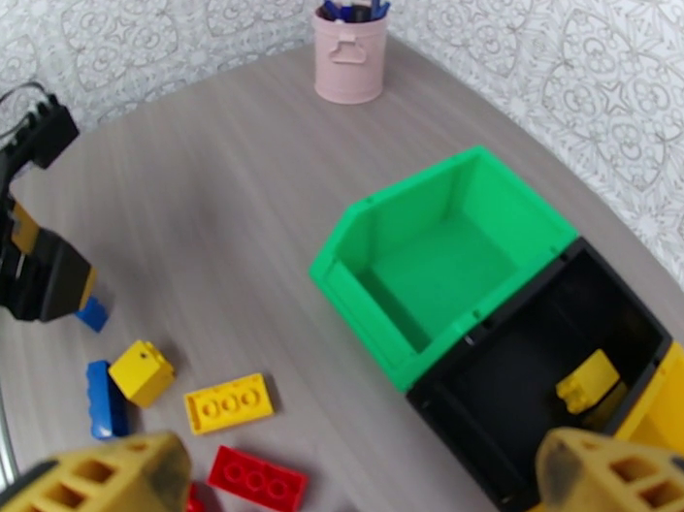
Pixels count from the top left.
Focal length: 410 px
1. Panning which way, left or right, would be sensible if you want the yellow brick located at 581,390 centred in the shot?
right
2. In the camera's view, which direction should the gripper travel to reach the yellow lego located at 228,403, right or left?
left
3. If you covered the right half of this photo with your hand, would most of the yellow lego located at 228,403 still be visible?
yes
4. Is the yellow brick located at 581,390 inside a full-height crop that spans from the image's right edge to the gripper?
yes
